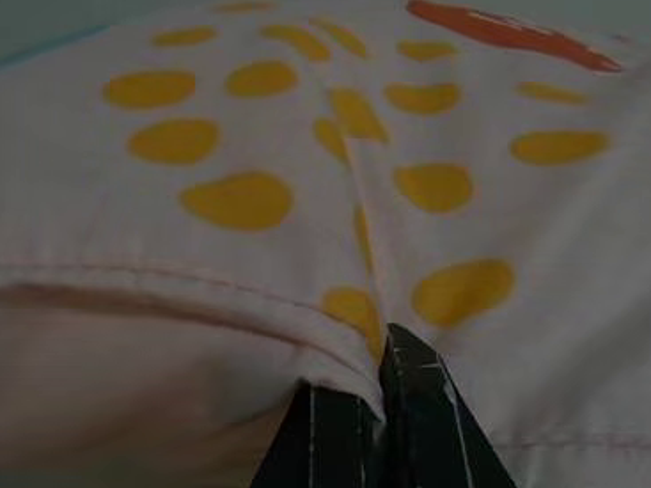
Input: Where along the depth axis is the spot at pixel column 41, row 341, counting from the camera?
Output: 0.100 m
Input: Give the depth of the spot at pixel column 495, row 242 relative to the camera.
Output: 0.129 m
Input: From where the camera is, is the spot at pixel column 311, row 314 the more distant one compared to the spot at pixel column 350, row 188? (Y/N)
Output: N
Input: Which is further into the scene, the spot at pixel column 353, row 105 or the spot at pixel column 517, row 263?
Output: The spot at pixel column 353, row 105
